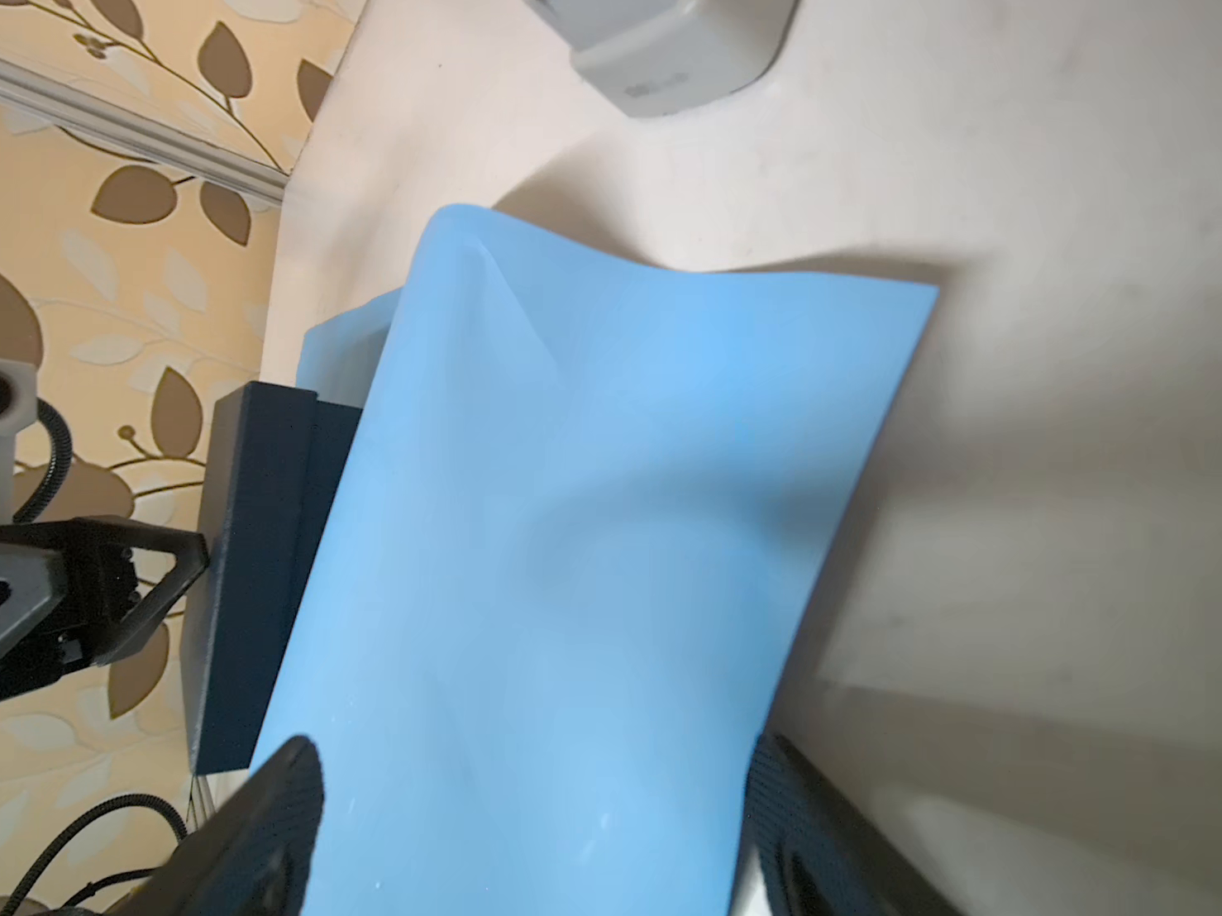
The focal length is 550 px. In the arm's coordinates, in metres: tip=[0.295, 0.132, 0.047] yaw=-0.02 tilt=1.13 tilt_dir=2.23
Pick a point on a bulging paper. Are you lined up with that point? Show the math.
Bulging paper: pixel (581, 527)
Going straight down, the gripper lands at: (669, 742)
Offset right in the image ≈ -0.015 m
Offset up in the image ≈ 0.044 m
Image right, in the arm's axes = (cos(yaw), sin(yaw)) = (cos(-0.02), sin(-0.02)) = (1.000, -0.020)
Image up, in the arm's axes = (-sin(yaw), cos(yaw)) = (0.020, 1.000)
Move = offset right × image right + offset up × image up = -0.015 × (1.000, -0.020) + 0.044 × (0.020, 1.000) = (-0.014, 0.044) m
New position = tip + move = (0.295, 0.132) + (-0.014, 0.044) = (0.281, 0.176) m
Length of the move = √((-0.014)² + 0.044²) = 0.046 m
Lined up (within 0.02 m)? 0.046 ≥ 0.02, so no
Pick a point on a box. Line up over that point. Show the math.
Box: pixel (255, 568)
Going straight down, the gripper lands at: (669, 742)
Offset right in the image ≈ -0.139 m
Offset up in the image ≈ 0.043 m
Image right, in the arm's axes = (cos(yaw), sin(yaw)) = (cos(-0.02), sin(-0.02)) = (1.000, -0.020)
Image up, in the arm's axes = (-sin(yaw), cos(yaw)) = (0.020, 1.000)
Move = offset right × image right + offset up × image up = -0.139 × (1.000, -0.020) + 0.043 × (0.020, 1.000) = (-0.138, 0.046) m
New position = tip + move = (0.295, 0.132) + (-0.138, 0.046) = (0.157, 0.178) m
Length of the move = √((-0.138)² + 0.046²) = 0.145 m
Already lined up (within 0.02 m)? 0.145 ≥ 0.02, so no
